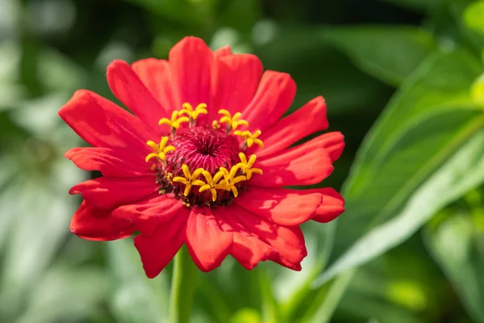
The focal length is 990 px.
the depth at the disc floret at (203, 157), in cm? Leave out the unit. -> 22.1
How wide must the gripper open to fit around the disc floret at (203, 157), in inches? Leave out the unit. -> 1.0
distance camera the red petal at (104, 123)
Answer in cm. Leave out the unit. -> 21.3
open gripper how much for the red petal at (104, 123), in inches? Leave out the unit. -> 0.4
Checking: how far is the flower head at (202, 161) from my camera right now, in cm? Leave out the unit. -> 22.0
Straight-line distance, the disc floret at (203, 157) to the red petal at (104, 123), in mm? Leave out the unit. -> 24
